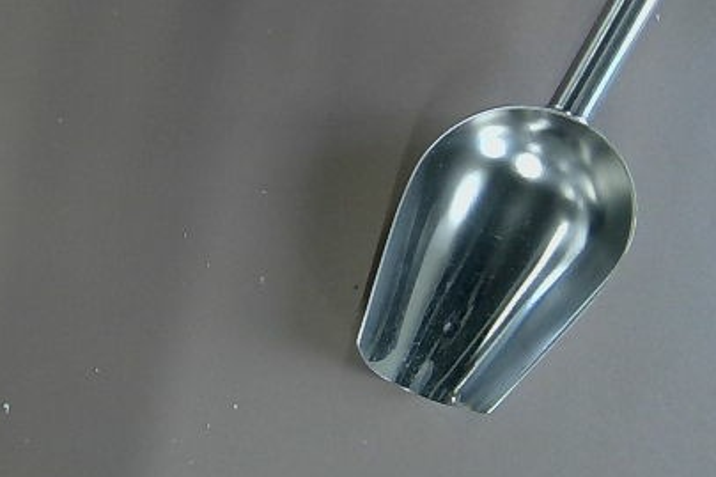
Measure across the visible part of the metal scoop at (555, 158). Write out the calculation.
Real size ≈ 7.6 cm
Endpoints: (494, 108), (633, 224)
Apparent size = √((633 - 494)² + (224 - 108)²) = 181 px
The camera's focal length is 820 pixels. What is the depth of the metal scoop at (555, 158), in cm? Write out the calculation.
Depth = focal length · real size / apparent size = 820 · 7.6 / 181 = 34.4 cm
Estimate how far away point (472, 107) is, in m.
0.39
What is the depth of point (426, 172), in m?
0.36
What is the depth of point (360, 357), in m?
0.40
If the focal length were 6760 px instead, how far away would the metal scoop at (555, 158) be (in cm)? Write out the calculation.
Depth = focal length · real size / apparent size = 6760 · 7.6 / 181 = 283.8 cm
